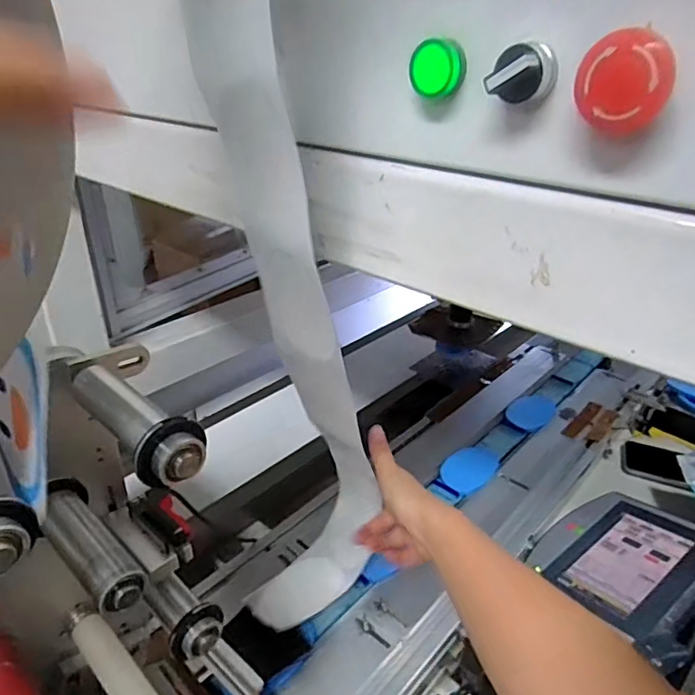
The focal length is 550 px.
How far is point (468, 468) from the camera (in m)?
0.840
